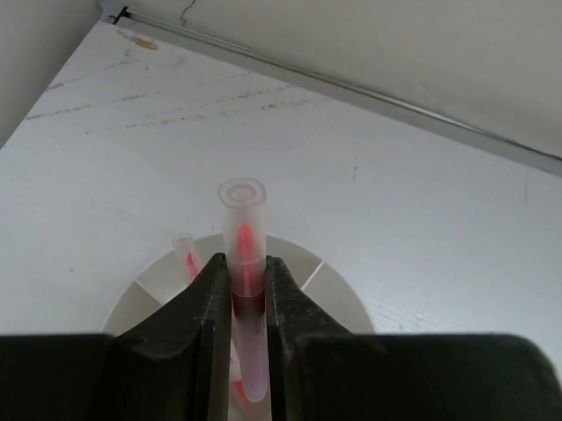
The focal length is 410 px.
- pixel (480,88) z distance from camera: 35.6 cm
- excess range of pixel (152,323) relative to pixel (24,420): 5.5 cm
- distance from pixel (205,156) to pixel (480,88): 24.4 cm
